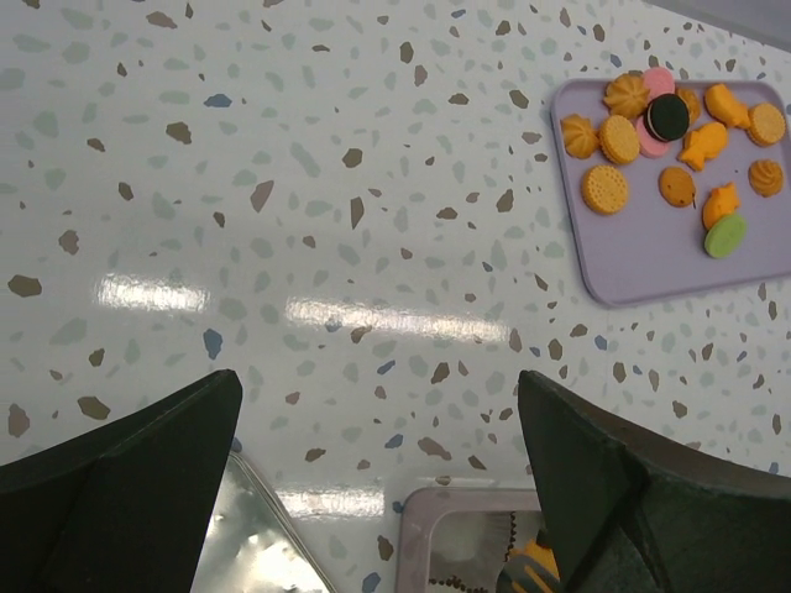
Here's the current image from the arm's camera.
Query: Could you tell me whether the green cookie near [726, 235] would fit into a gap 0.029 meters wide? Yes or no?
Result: No
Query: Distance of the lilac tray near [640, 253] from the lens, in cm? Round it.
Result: 46 centimeters
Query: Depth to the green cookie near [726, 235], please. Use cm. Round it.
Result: 47 centimeters
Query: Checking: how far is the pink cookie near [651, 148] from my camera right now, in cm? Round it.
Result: 48 centimeters
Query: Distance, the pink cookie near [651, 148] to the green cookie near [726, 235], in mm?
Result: 113 millimeters
